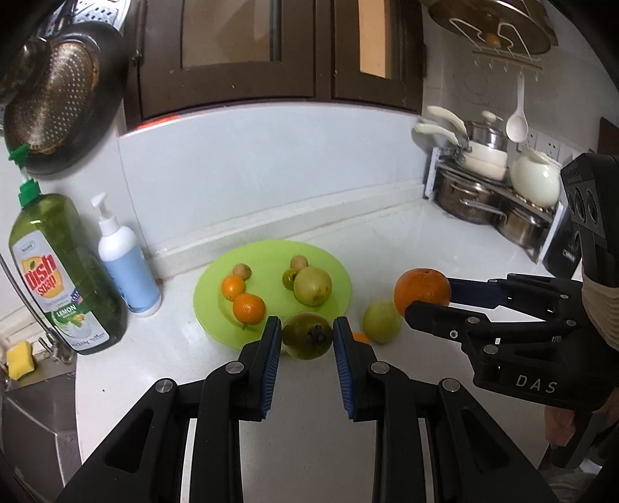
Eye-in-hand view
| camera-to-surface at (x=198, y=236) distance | 0.375 m |
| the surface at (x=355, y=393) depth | 0.071 m |
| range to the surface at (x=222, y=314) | 0.290 m |
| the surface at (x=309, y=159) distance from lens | 0.414 m |
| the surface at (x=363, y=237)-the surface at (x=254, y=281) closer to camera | the surface at (x=254, y=281) |
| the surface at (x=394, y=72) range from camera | 0.468 m |
